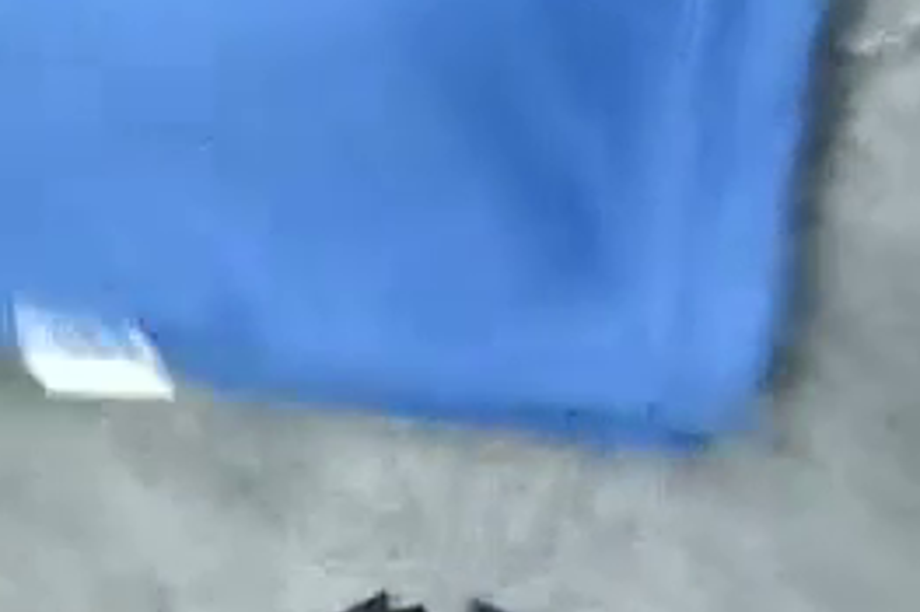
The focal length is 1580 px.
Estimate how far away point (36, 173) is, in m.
0.199
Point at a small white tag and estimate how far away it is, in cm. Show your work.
Location: (78, 354)
Edges: (19, 346), (170, 376)
Size in pixels = sqrt((170 - 19)**2 + (376 - 346)**2) = 154 px
Actual size ~ 1.9 cm
Distance = focal length * actual size / size in pixels = 1580 * 1.9 / 154 = 19.5 cm
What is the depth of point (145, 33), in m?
0.199
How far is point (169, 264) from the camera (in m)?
0.201
